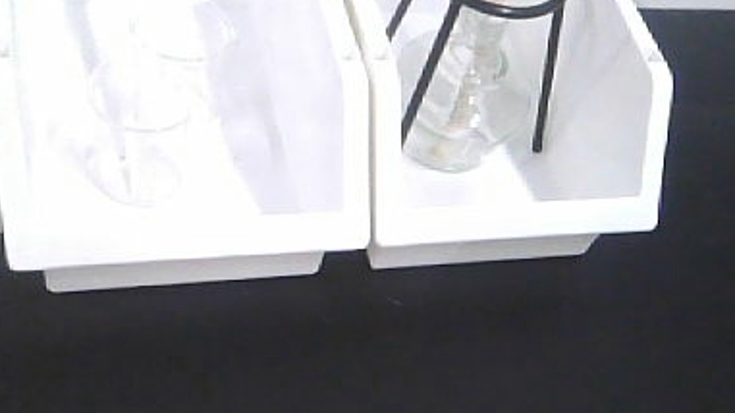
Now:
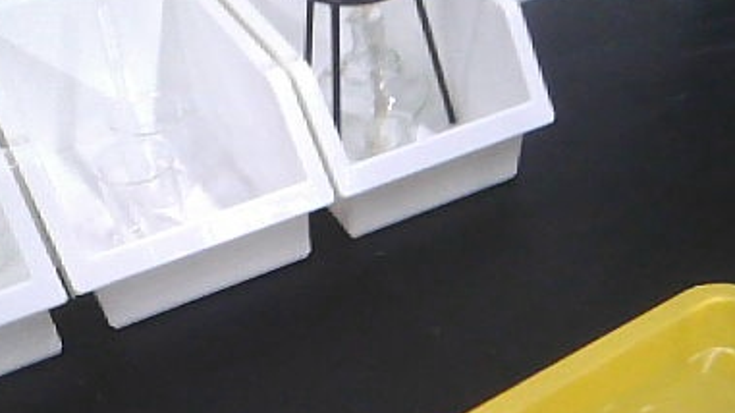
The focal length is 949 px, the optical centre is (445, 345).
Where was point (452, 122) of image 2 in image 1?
[535, 154]
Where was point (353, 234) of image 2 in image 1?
[376, 266]
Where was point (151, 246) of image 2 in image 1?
[124, 237]
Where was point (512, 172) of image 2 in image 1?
[580, 251]
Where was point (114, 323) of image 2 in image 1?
[53, 287]
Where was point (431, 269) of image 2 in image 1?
[447, 348]
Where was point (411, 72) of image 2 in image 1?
[515, 86]
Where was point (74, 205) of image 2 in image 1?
[57, 95]
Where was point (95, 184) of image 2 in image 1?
[93, 74]
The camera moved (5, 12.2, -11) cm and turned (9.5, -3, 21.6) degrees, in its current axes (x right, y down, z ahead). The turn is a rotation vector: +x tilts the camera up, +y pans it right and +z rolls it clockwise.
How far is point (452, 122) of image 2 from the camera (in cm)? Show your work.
In image 1: (535, 154)
Lens distortion: small
With the camera's turn undone = (535, 154) rotated by (-9.5, 3, -21.6) degrees = (535, 281)
Shift in y = 281 - 122 = 159 px
Pixels from centre = 281 - 345 = -64 px
Depth = (focal length * move down - pixels from centre * move ahead) / shift = (949 * 12.2 - (-64) * (-11)) / 159 = (11577.8 - 704) / 159 = 10873.8 / 159 = 68.4 cm
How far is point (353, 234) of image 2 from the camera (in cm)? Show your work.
In image 1: (376, 266)
Lens distortion: small
With the camera's turn undone = (376, 266) rotated by (-9.5, 3, -21.6) degrees = (430, 442)
Shift in y = 442 - 234 = 208 px
Pixels from centre = 442 - 345 = 97 px
Depth = (focal length * move down - pixels from centre * move ahead) / shift = (949 * 12.2 - 97 * (-11)) / 208 = (11577.8 - (-1067)) / 208 = 12644.8 / 208 = 60.8 cm
